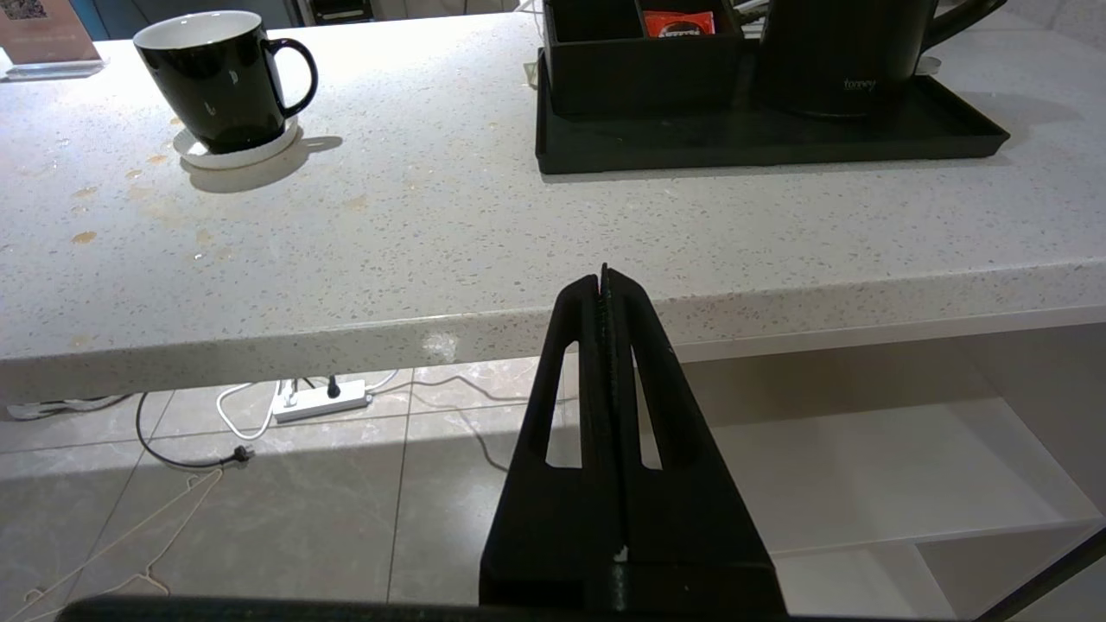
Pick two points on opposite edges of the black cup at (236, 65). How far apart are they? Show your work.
Actual size: about 9.5 cm
Opposite edges: (172, 108), (276, 39)
Size in the image = sqrt((276 - 172)^2 + (108 - 39)^2) = 125 px
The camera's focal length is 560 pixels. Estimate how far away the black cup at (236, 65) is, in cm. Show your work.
Distance = focal length * actual size / size in the image = 560 * 9.5 / 125 = 42.6 cm
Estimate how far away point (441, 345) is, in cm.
31.0
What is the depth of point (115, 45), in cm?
68.1
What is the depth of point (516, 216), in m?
0.376
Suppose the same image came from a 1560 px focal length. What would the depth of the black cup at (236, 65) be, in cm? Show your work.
Distance = focal length * actual size / size in the image = 1560 * 9.5 / 125 = 118.6 cm
